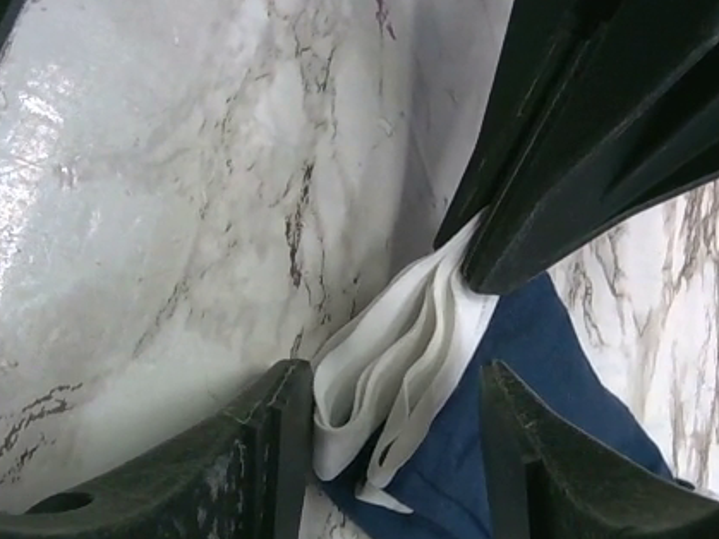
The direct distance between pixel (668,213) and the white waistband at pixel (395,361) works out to 9 inches.
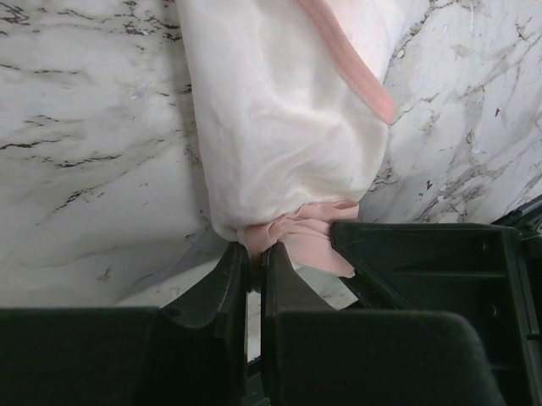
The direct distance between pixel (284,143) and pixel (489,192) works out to 11 inches.
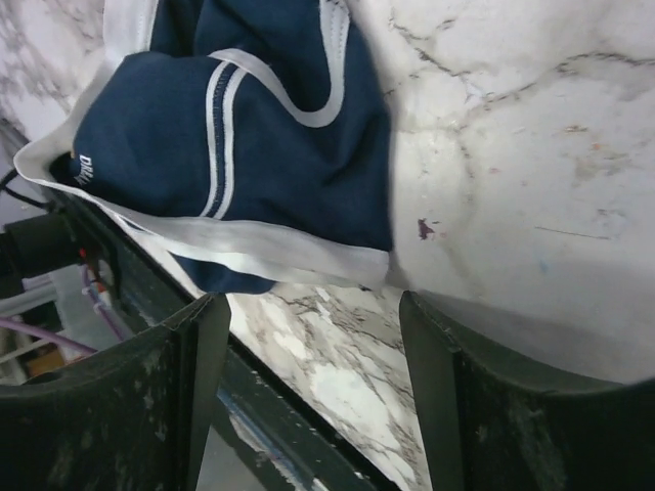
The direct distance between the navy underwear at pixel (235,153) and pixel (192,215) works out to 1 inch.
